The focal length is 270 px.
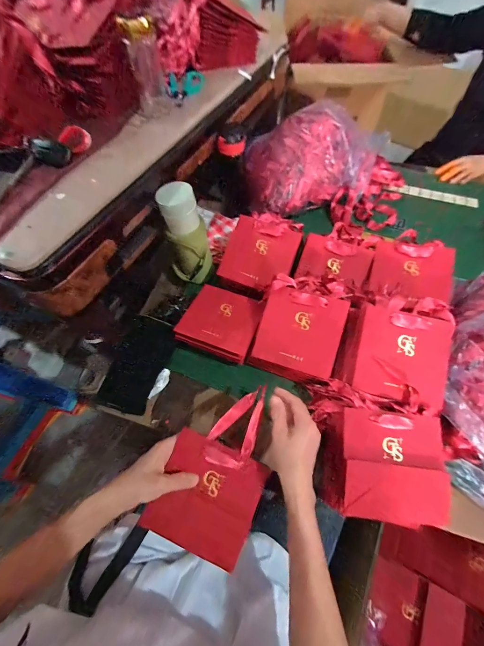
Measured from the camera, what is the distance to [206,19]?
0.574 metres

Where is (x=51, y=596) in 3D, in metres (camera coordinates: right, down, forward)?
(-0.266, 0.382, 0.371)

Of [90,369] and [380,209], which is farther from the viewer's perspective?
[90,369]

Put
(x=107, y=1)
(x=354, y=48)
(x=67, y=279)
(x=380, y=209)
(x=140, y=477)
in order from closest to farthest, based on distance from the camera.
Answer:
(x=140, y=477) → (x=67, y=279) → (x=107, y=1) → (x=380, y=209) → (x=354, y=48)

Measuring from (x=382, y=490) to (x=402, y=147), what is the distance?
4.011 ft

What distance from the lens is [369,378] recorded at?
0.438 m

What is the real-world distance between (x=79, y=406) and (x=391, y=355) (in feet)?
3.226

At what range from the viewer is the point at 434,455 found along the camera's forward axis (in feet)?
1.286

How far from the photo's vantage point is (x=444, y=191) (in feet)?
2.680

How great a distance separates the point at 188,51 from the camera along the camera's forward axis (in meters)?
0.597

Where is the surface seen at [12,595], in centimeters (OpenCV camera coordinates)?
(-24.2, 28.9, 28.0)

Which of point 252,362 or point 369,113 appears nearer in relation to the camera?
point 252,362

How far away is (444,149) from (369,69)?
389 millimetres

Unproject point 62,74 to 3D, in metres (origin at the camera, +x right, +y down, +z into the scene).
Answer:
(-0.320, -0.441, 0.491)

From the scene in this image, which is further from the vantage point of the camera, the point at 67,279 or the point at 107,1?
the point at 107,1

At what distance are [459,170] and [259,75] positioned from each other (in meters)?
0.638

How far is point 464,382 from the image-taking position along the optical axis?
16.91 inches

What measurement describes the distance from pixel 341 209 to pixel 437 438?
0.593 meters

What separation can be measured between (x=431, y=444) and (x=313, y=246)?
0.408m

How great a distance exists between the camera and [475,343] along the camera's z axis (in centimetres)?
44.3

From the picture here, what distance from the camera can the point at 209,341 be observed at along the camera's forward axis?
54.3 centimetres

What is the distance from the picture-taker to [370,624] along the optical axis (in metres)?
0.533

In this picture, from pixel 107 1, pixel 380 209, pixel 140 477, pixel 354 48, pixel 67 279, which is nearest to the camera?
pixel 140 477
